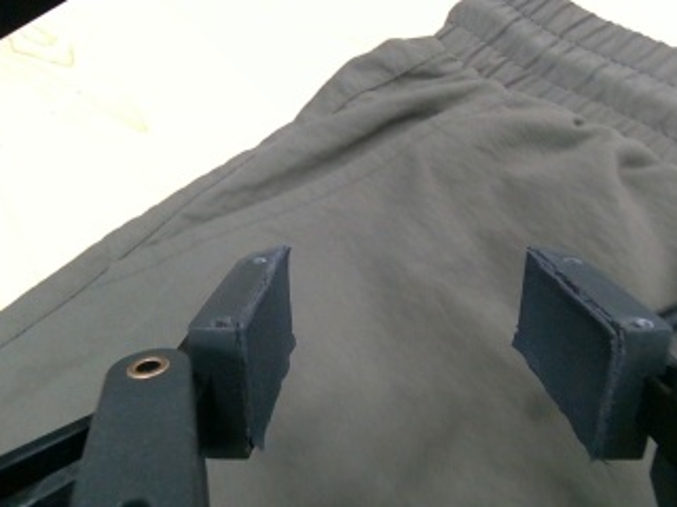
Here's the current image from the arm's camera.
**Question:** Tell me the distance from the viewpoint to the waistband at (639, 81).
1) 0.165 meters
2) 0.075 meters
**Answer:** 1) 0.165 meters

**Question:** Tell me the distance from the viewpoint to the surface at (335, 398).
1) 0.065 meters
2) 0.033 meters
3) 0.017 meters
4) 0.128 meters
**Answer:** 4) 0.128 meters

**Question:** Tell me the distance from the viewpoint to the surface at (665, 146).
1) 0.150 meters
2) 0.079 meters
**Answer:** 1) 0.150 meters

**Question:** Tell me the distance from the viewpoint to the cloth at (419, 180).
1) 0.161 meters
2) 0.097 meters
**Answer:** 1) 0.161 meters

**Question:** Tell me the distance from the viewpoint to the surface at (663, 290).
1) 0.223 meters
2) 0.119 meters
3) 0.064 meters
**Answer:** 2) 0.119 meters

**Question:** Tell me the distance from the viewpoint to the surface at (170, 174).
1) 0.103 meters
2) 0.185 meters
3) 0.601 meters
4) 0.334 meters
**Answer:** 2) 0.185 meters

